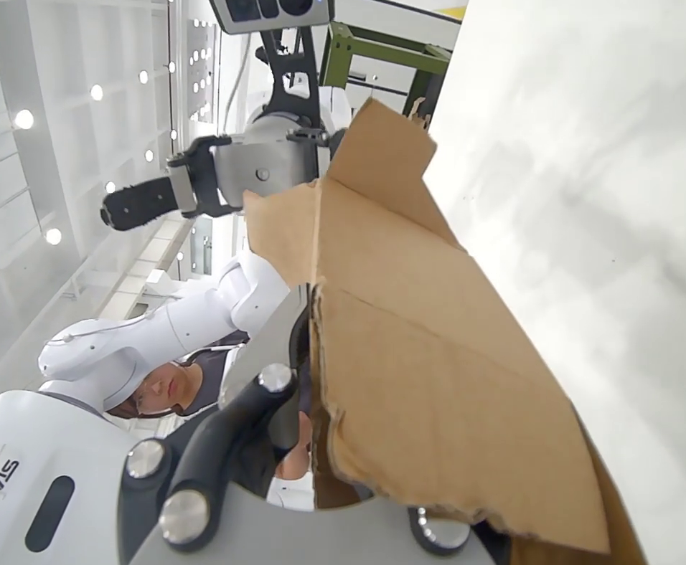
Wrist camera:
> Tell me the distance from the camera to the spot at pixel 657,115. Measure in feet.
0.7 ft
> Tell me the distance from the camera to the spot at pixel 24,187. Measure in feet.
12.9 ft
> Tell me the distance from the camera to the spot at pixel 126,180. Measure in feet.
18.8 ft
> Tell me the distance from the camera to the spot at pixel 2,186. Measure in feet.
11.9 ft
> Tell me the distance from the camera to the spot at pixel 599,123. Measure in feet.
0.9 ft
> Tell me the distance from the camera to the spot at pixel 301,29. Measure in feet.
0.7 ft
